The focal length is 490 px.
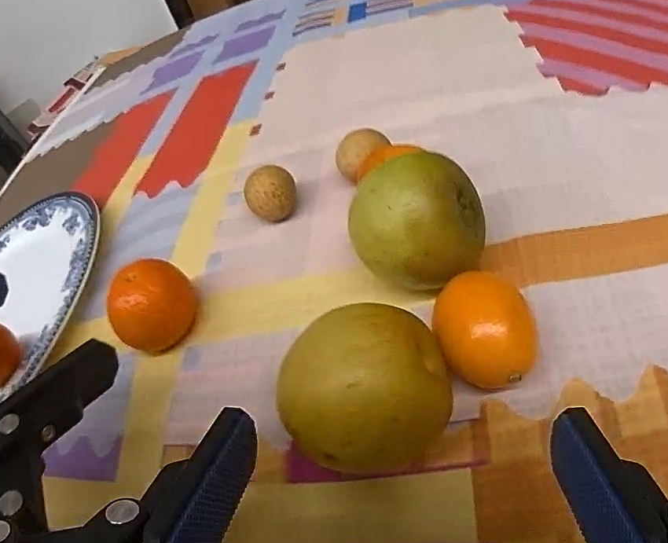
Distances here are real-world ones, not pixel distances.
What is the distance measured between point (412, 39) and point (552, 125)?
0.16 metres

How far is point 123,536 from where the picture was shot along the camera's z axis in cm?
6.9

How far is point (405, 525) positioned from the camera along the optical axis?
0.13 metres

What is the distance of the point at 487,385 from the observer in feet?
0.45

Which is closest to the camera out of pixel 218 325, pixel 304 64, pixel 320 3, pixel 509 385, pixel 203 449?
pixel 203 449

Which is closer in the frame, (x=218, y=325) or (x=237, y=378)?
(x=237, y=378)

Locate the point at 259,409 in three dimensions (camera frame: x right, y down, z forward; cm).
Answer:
(-2.8, 5.0, 17.1)

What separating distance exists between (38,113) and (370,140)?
6.808 ft

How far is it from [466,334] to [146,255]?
0.632 feet

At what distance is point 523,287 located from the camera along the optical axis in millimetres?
167

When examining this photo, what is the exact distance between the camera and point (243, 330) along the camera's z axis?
198mm

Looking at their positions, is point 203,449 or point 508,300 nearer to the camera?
point 203,449

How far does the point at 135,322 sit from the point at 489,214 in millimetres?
154

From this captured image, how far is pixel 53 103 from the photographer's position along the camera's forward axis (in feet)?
4.58

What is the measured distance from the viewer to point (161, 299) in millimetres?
189

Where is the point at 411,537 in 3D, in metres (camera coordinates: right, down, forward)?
(0.020, 0.077, 0.125)

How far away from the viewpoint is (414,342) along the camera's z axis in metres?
0.12

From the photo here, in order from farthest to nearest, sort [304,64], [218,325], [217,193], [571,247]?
[304,64] → [217,193] → [218,325] → [571,247]

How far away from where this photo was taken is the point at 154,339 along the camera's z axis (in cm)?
19.2

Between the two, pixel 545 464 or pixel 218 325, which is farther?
pixel 218 325

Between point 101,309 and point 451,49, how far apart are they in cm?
28.0

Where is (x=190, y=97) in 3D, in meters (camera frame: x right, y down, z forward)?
(-0.131, -0.154, 0.400)

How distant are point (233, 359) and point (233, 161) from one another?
14.7cm
